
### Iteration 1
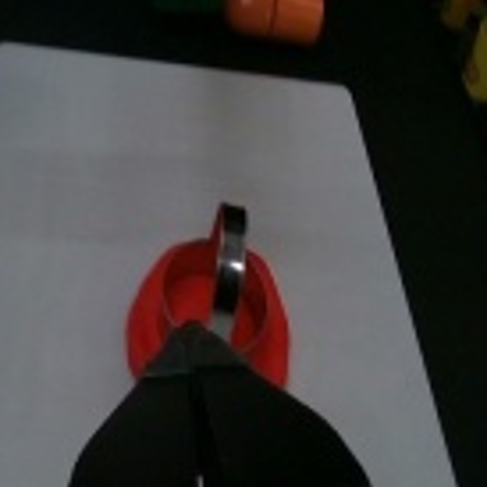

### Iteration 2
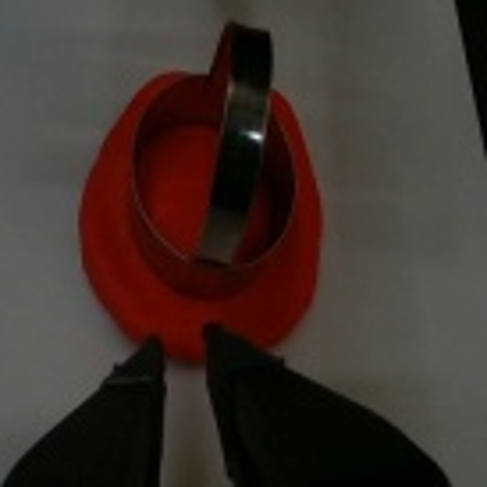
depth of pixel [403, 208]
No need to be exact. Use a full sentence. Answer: The photo places pixel [403, 208] at a depth of 0.24 m.
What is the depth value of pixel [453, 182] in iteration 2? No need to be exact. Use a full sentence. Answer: Pixel [453, 182] in iteration 2 appears at a camera distance of 0.25 m.
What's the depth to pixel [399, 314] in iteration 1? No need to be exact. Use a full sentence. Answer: The camera sees pixel [399, 314] in iteration 1 at a depth of 0.36 m.
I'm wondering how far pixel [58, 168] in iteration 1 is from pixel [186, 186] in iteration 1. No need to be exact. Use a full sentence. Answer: The estimated distance from pixel [58, 168] in iteration 1 to pixel [186, 186] in iteration 1 is 0.08 m.
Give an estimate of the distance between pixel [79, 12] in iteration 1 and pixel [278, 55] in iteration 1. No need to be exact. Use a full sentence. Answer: distance from pixel [79, 12] in iteration 1 to pixel [278, 55] in iteration 1 is roughly 0.16 m
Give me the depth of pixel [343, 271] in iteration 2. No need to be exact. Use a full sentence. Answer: The photo places pixel [343, 271] in iteration 2 at a depth of 0.22 m.
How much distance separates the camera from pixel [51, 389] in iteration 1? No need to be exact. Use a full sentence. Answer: From where the picture was taken, pixel [51, 389] in iteration 1 is about 0.28 m away.
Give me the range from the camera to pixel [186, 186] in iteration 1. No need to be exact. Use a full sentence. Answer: The photo places pixel [186, 186] in iteration 1 at a depth of 0.37 m.
